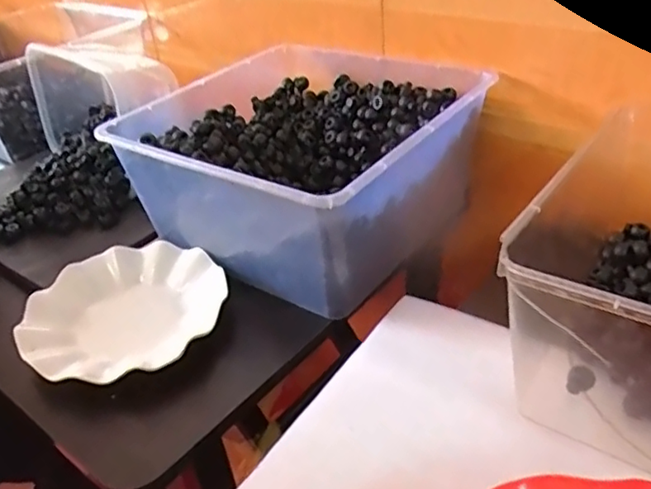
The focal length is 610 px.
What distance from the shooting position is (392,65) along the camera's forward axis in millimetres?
700

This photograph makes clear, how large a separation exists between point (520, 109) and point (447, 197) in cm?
11.5

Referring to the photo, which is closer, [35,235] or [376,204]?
[376,204]

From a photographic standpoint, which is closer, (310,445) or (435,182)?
(310,445)

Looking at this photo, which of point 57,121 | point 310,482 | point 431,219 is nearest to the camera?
point 310,482

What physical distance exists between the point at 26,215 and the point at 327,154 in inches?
13.99

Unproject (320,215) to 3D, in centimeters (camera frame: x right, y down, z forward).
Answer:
(-0.4, -2.3, 48.0)

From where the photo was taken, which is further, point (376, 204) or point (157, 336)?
point (157, 336)

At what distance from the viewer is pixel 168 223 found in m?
0.67

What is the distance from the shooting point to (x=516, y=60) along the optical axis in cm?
61.3

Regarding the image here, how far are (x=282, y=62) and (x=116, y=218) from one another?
28.1cm

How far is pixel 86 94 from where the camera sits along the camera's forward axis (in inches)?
40.94

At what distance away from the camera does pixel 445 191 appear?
63.7 cm

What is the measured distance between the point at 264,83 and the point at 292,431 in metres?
0.47

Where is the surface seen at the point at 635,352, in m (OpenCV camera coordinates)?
(0.230, 0.080, 0.454)

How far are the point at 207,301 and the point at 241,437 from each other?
0.14 m

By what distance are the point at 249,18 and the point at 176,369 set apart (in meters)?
0.55

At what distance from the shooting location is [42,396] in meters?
0.50

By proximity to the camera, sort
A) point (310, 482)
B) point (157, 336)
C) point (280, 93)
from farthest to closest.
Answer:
point (280, 93) → point (157, 336) → point (310, 482)

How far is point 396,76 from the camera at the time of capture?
0.69 m

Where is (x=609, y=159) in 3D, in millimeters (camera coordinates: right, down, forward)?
(248, -74, 533)

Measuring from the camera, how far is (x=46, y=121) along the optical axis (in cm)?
88.5

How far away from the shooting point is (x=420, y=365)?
0.47m
